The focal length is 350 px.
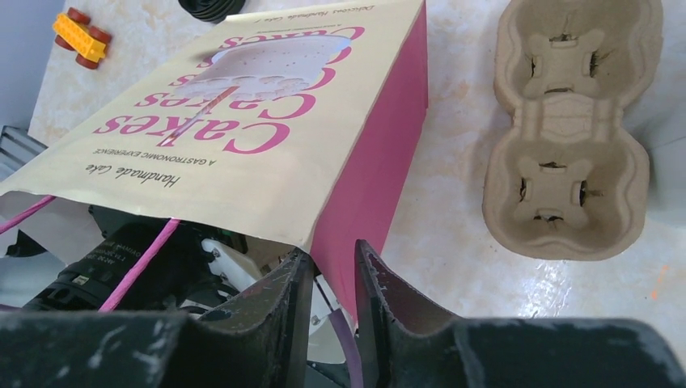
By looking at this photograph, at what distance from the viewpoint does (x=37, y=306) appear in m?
0.15

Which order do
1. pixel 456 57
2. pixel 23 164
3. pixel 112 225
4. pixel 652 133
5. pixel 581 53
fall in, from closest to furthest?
pixel 112 225 → pixel 652 133 → pixel 581 53 → pixel 456 57 → pixel 23 164

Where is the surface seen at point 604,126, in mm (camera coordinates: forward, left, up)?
(258, -195, 52)

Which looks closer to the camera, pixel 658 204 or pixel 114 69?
pixel 658 204

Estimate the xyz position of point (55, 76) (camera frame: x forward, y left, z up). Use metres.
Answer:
(0.594, 0.495, 0.206)

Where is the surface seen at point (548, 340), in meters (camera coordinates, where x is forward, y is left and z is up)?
(0.032, -0.019, -0.013)

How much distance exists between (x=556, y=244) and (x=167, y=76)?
0.32 metres

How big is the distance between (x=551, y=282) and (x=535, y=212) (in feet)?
0.24

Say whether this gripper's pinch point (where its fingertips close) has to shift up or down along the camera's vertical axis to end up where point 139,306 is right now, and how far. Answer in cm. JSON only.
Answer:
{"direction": "down", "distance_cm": 3.4}

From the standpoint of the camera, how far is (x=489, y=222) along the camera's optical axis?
28.0 centimetres

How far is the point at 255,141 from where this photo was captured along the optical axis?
0.550 ft

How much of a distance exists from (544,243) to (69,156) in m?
0.32

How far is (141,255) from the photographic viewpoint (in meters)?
0.18

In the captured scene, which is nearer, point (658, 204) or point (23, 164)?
point (658, 204)

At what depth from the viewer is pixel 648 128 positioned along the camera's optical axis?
0.27 metres

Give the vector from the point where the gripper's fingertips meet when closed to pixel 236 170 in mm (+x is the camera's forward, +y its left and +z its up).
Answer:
(5, 43, 32)

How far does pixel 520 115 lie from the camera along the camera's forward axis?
0.28m

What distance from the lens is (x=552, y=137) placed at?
265mm

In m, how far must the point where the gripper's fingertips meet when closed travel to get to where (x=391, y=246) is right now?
0.24

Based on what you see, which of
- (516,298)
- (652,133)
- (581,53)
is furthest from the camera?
(516,298)

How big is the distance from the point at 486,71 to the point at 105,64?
56.6 cm

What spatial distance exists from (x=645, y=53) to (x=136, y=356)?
1.100 ft

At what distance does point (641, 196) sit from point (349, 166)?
225 mm

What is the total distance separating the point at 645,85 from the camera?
0.798ft

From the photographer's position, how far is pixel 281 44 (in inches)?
10.08

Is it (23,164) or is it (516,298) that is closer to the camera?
(516,298)

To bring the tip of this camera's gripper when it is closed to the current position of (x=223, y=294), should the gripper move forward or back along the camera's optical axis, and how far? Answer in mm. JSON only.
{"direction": "forward", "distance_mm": 65}
